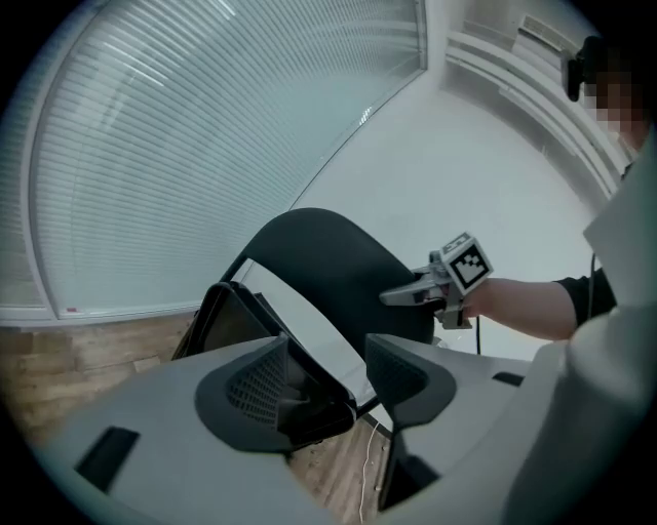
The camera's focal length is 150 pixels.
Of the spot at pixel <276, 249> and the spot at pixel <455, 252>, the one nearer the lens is the spot at pixel <455, 252>.
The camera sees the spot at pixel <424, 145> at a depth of 760 mm.
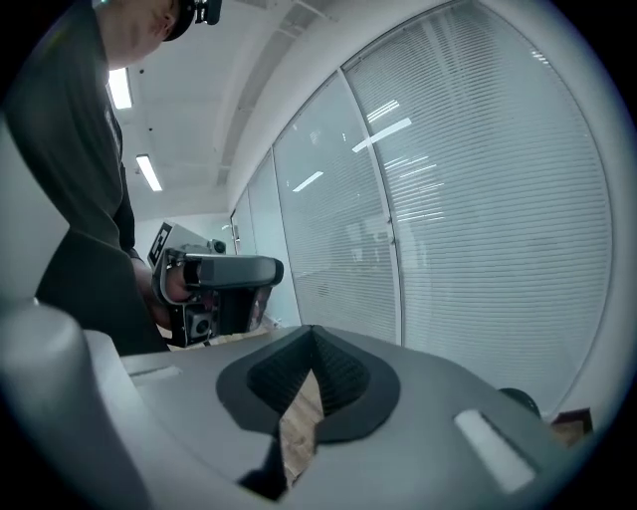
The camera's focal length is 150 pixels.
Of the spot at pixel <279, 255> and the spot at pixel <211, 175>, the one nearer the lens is the spot at pixel <279, 255>.
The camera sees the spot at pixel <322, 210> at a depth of 1171 mm.
